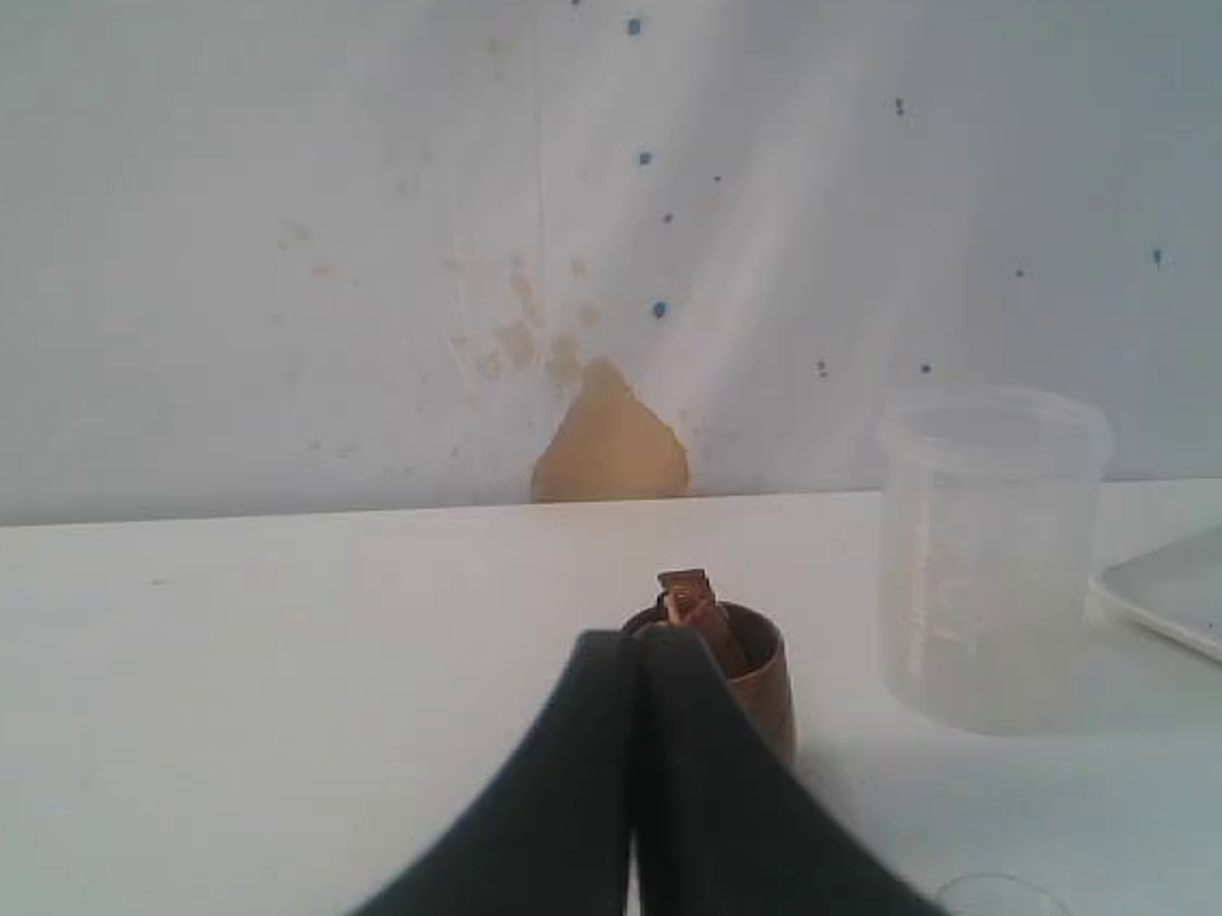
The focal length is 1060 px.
Q1. Please estimate the real-world length of the frosted cup @ (x=994, y=479), taking its longest visible dimension. Report lengths in cm. No need to be exact. Don't use digits.
A1. sixteen centimetres

Q2. Would you mind estimating how wide the frosted cup @ (x=994, y=479) is? Report lengths in cm. No need to be exact. Don't use digits.
A2. nine centimetres

